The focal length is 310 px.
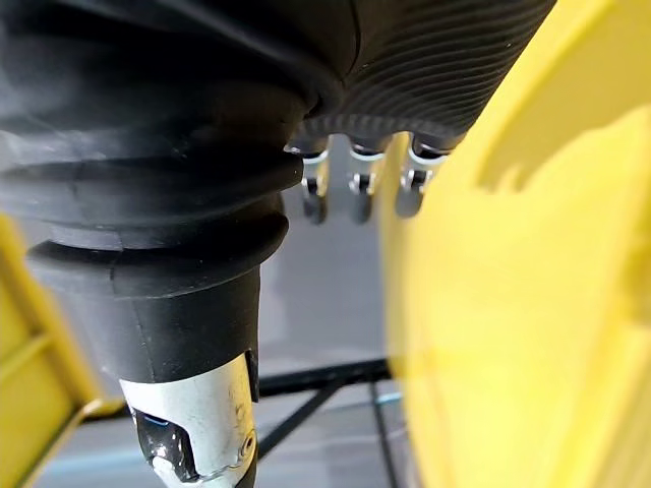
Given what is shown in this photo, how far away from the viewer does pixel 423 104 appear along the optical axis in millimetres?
82

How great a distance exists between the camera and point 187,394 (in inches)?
2.95

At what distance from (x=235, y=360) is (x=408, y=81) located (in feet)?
0.267

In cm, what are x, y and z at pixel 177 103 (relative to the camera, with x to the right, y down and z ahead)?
(-2.1, -2.3, 4.6)

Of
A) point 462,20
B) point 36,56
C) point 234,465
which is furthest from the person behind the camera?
point 234,465

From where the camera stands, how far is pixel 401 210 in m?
0.169

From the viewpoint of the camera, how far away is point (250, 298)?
0.077 meters

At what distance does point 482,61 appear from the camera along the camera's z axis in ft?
0.229

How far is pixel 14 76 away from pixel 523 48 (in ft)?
0.323

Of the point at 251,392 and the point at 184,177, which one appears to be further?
the point at 251,392

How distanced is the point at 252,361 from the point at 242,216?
0.144 ft

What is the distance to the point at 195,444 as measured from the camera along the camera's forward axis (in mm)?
80

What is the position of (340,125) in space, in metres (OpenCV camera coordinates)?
(0.006, -0.039, 0.092)

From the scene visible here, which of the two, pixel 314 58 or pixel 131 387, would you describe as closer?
pixel 314 58

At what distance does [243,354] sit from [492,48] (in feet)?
0.304

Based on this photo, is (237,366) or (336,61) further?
(237,366)

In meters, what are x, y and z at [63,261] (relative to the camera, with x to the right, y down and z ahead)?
(-0.048, 0.001, 0.057)

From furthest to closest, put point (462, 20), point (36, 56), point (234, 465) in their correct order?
1. point (234, 465)
2. point (462, 20)
3. point (36, 56)

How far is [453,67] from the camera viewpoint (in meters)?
0.070

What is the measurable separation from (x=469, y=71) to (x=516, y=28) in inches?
0.43

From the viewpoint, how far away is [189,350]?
7.0 cm

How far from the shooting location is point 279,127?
0.062 meters
